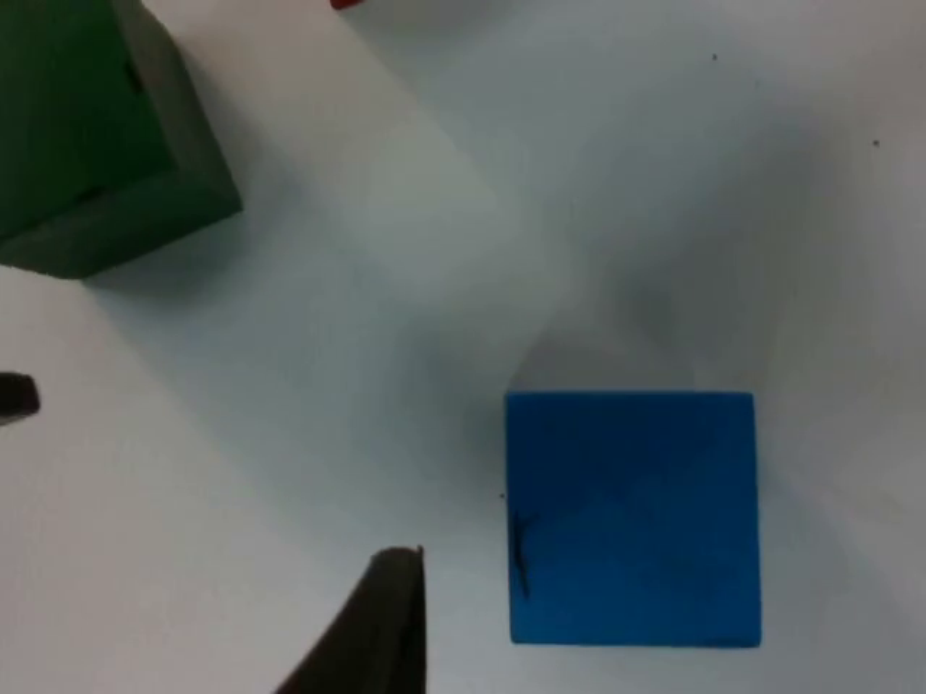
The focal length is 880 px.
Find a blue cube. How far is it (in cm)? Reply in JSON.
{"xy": [634, 490], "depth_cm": 17.1}
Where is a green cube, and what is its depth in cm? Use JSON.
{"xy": [113, 169], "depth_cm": 17.9}
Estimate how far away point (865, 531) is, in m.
0.217
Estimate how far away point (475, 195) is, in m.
0.223
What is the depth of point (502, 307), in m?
0.222
